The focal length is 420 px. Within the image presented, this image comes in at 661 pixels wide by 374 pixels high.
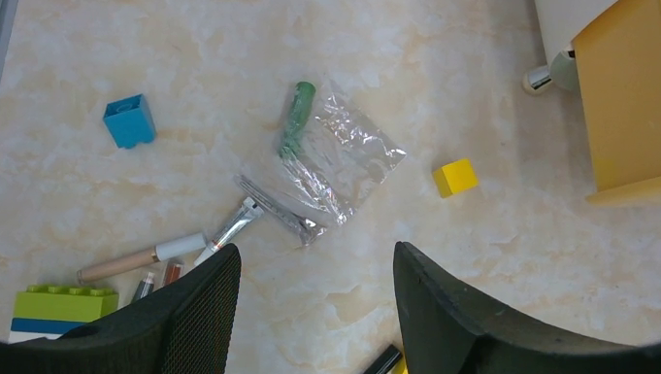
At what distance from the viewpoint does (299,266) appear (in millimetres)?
354

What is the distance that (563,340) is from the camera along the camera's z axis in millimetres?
67

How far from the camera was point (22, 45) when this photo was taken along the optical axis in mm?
368

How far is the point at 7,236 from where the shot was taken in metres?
0.337

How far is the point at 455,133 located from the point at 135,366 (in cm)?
36.6

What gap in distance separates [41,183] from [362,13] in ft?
1.069

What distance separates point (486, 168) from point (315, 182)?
0.156 meters

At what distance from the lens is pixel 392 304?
13.97 inches

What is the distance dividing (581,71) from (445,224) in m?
0.155

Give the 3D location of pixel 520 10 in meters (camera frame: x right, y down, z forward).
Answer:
(0.186, -0.172, 0.418)

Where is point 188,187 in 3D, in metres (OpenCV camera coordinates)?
(-0.122, 0.000, 0.358)

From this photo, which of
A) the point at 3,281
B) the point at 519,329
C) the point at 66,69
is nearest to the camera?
the point at 519,329

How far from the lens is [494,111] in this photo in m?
0.396

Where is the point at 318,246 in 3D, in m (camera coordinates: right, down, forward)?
(-0.010, 0.051, 0.359)

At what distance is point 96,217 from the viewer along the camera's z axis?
346 mm

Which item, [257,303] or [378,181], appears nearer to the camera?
[257,303]

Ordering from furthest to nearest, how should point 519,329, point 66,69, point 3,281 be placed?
point 66,69 > point 3,281 > point 519,329

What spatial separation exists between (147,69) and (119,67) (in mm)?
24

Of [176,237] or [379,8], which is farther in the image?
[379,8]

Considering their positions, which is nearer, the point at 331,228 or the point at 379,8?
the point at 331,228

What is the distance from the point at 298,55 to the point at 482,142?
0.613ft

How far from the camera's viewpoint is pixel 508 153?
38.9 centimetres

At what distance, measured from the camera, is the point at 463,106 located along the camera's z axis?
1.292 ft
